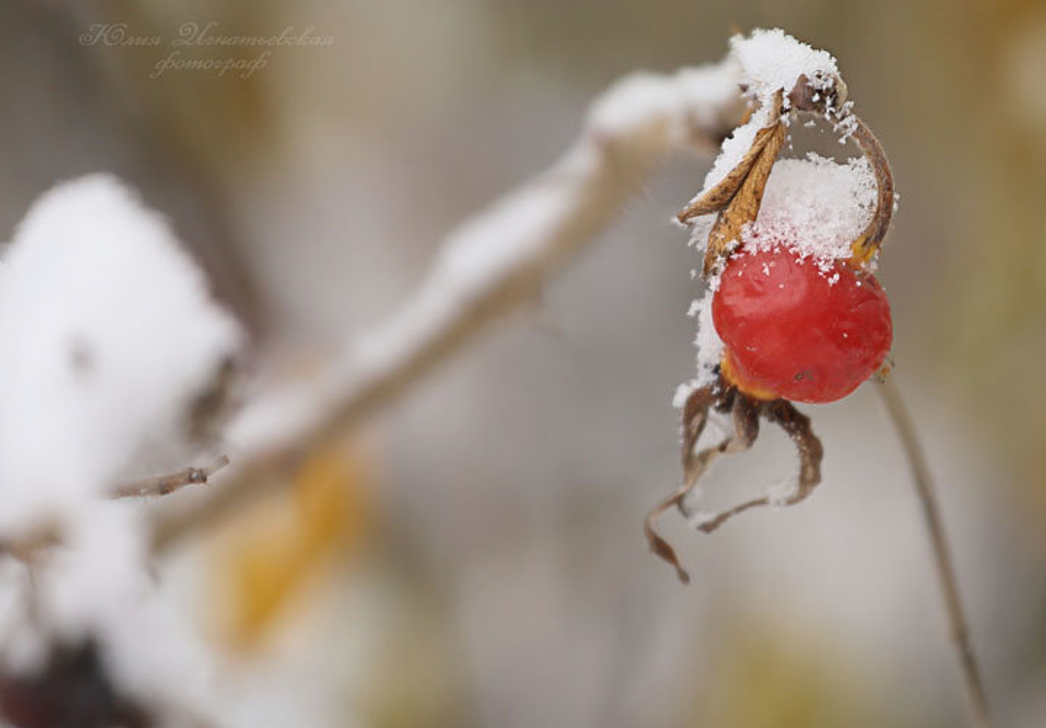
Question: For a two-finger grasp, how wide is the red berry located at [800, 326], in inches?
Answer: about 0.5 inches

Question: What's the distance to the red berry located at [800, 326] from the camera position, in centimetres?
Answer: about 11.7 centimetres

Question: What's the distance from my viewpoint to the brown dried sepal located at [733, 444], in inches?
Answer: about 4.7 inches

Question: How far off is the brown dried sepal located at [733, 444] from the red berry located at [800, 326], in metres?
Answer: about 0.011 metres

